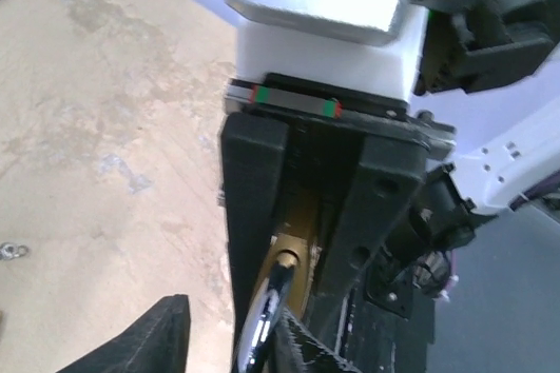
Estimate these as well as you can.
The small key at (1, 253): still ahead of the fingertips after they advance 7.2 centimetres in the direction they face? Return a boolean.
true
To get my fingers lined up with the small key at (1, 253), which way and how far do I move sideways (cm)? Tell me briefly.
20.2 centimetres left or so.
